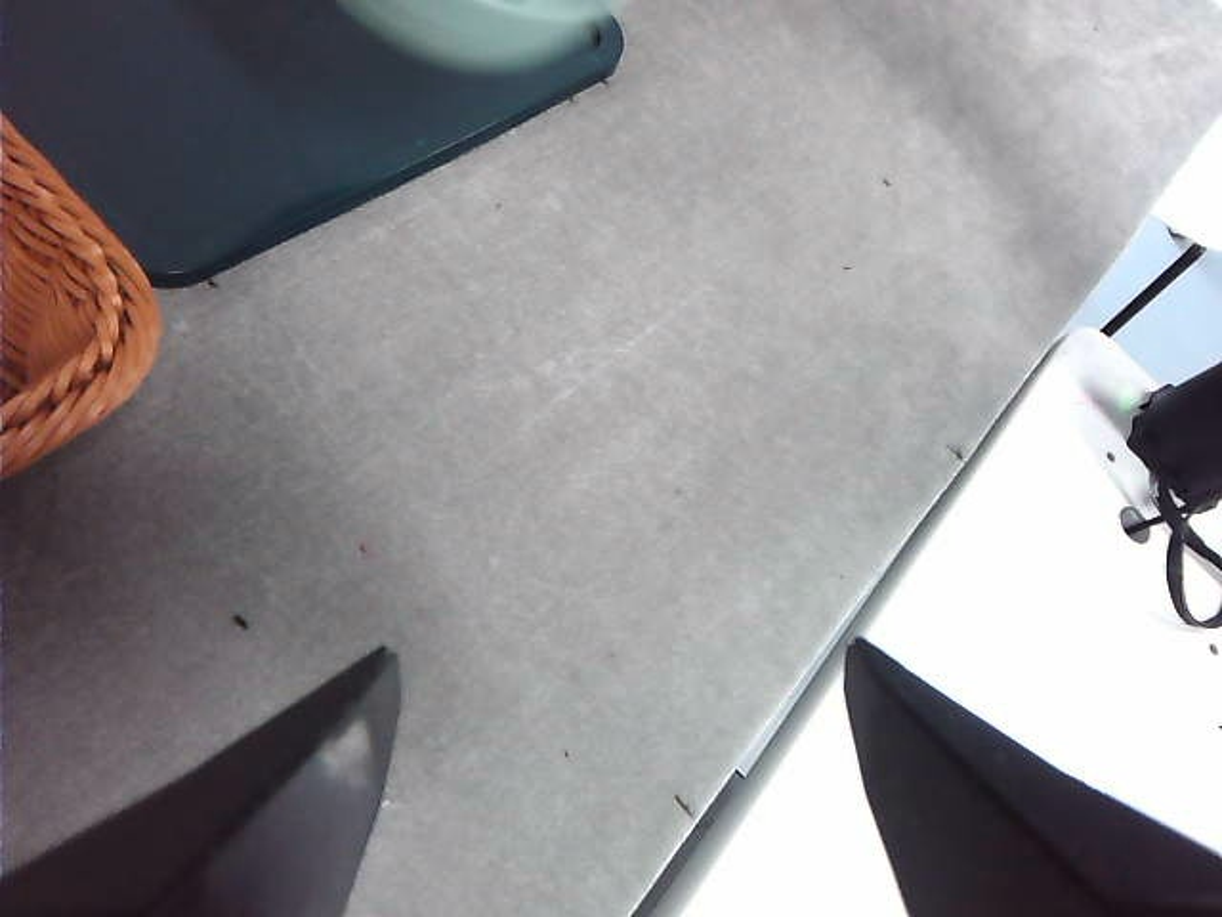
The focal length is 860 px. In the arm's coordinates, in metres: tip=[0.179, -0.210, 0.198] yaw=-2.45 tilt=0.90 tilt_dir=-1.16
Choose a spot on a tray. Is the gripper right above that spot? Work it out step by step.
Tray: pixel (247, 134)
Where the gripper would land: (440, 813)
Error right in the image ≈ -0.099 m
Error up in the image ≈ 0.234 m
Image right, in the arm's axes = (cos(yaw), sin(yaw)) = (cos(-2.45), sin(-2.45)) = (-0.770, -0.638)
Image up, in the arm's axes = (-sin(yaw), cos(yaw)) = (0.638, -0.770)
Move = error right × image right + error up × image up = -0.099 × (-0.770, -0.638) + 0.234 × (0.638, -0.770) = (0.226, -0.117) m
Goal = tip + move = (0.179, -0.210) + (0.226, -0.117) = (0.405, -0.327) m
Length of the move = √(0.226² + (-0.117)²) = 0.254 m
Lined up (within 0.02 m)? 0.254 ≥ 0.02, so no
